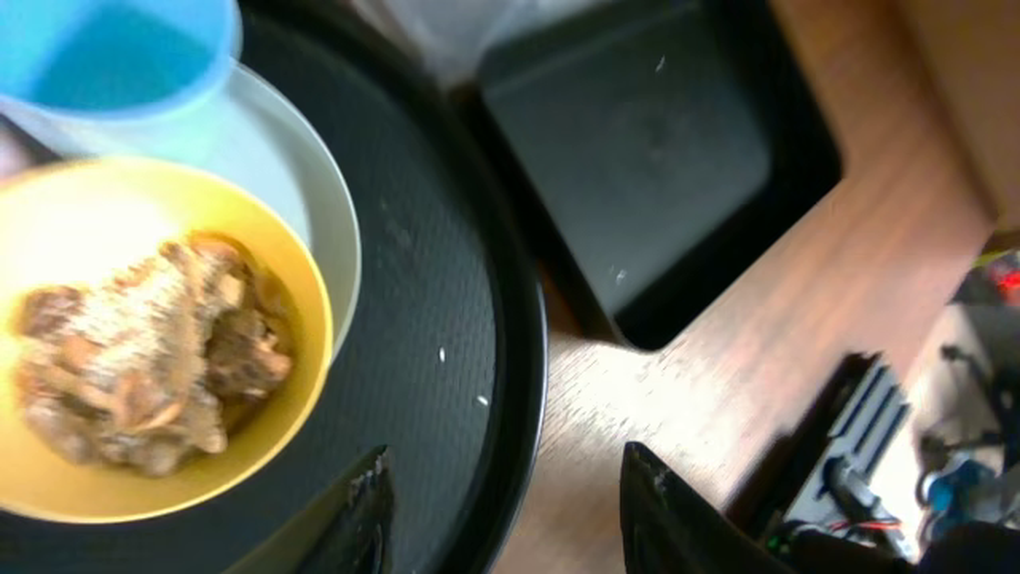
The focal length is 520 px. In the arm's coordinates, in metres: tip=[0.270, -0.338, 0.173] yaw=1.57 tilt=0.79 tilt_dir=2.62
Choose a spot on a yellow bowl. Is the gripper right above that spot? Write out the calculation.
Yellow bowl: pixel (90, 212)
Going straight down, the gripper lands at: (347, 424)
Offset right in the picture ≈ -0.103 m
Offset up in the picture ≈ 0.077 m
Picture right, in the arm's axes = (cos(yaw), sin(yaw)) = (cos(1.57), sin(1.57)) = (0.001, 1.000)
Picture up, in the arm's axes = (-sin(yaw), cos(yaw)) = (-1.000, 0.001)
Move = offset right * picture right + offset up * picture up = -0.103 * (0.001, 1.000) + 0.077 * (-1.000, 0.001) = (-0.077, -0.103) m
Goal = tip + move = (0.270, -0.338) + (-0.077, -0.103) = (0.193, -0.441) m
Length of the move = sqrt((-0.077)^2 + (-0.103)^2) = 0.129 m
Lined up (within 0.02 m)? 0.129 >= 0.02, so no
